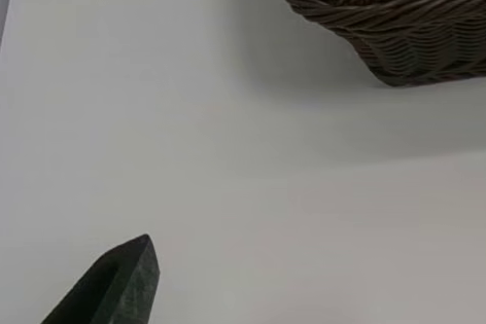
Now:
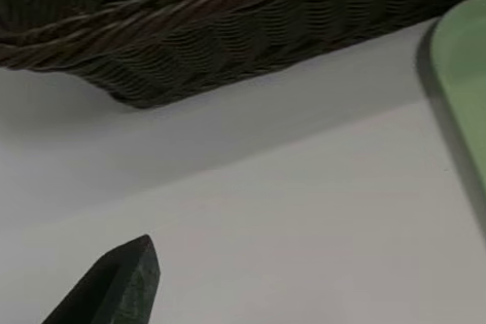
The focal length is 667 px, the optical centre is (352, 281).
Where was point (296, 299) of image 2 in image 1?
out of view
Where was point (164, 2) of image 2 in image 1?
out of view
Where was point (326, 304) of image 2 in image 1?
out of view
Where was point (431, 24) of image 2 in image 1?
out of view
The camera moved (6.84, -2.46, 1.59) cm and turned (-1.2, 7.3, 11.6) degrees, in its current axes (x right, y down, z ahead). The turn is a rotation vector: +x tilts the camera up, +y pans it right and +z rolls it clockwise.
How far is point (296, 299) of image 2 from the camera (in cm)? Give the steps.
In image 1: out of view, so can't triangulate
Depth by eye ≈ 32.7 cm
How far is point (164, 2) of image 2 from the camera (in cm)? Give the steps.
In image 1: out of view, so can't triangulate
Depth by eye ≈ 27.1 cm
